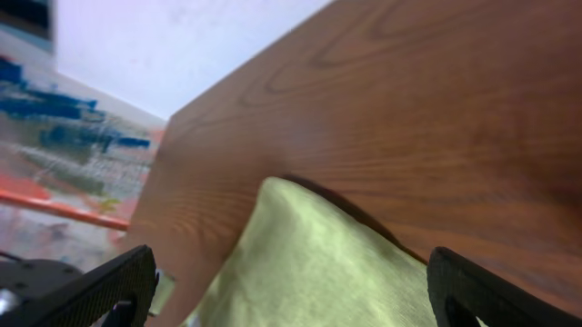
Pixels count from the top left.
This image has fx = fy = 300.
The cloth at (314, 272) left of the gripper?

no

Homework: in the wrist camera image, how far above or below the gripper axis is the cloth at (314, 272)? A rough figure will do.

122mm down

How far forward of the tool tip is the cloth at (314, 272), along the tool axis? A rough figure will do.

120mm

